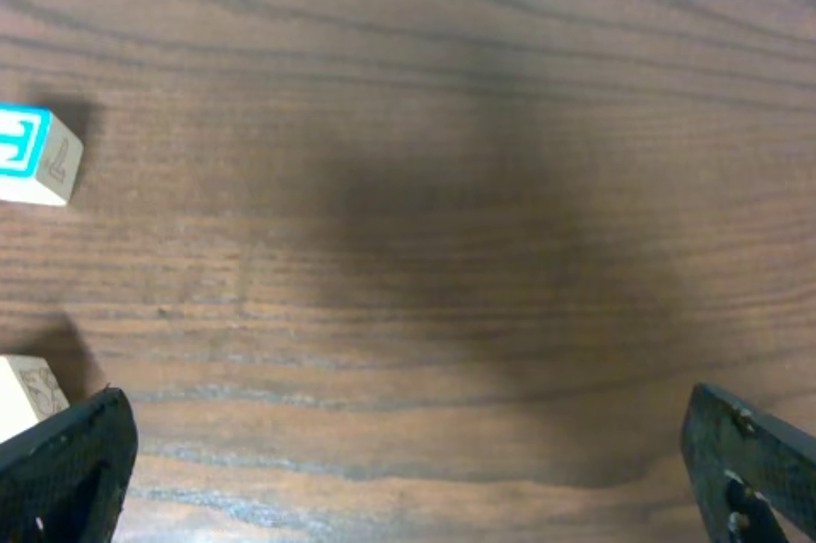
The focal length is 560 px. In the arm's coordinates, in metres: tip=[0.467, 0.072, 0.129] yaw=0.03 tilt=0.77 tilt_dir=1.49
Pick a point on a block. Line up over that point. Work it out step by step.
Block: at (17, 151)
Going straight down, the gripper lands at: (363, 429)
Error right in the image ≈ -0.137 m
Error up in the image ≈ 0.100 m
Image right, in the arm's axes = (cos(yaw), sin(yaw)) = (cos(0.03), sin(0.03)) = (1.000, 0.030)
Image up, in the arm's axes = (-sin(yaw), cos(yaw)) = (-0.030, 1.000)
Move = error right * image right + error up * image up = -0.137 * (1.000, 0.030) + 0.100 * (-0.030, 1.000) = (-0.140, 0.096) m
Goal = tip + move = (0.467, 0.072) + (-0.140, 0.096) = (0.327, 0.168) m
Length of the move = sqrt((-0.140)^2 + 0.096^2) = 0.170 m
Lined up before the move (within 0.02 m)? 0.170 >= 0.02, so no
